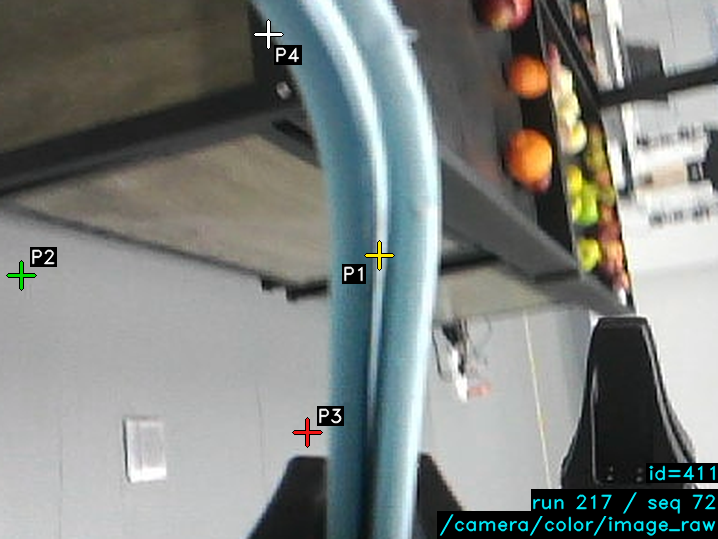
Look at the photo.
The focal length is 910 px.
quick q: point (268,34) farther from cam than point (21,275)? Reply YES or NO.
NO

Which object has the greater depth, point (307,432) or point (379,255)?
Point (307,432)

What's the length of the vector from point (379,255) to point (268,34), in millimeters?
999 mm

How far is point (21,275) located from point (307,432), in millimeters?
1024 mm

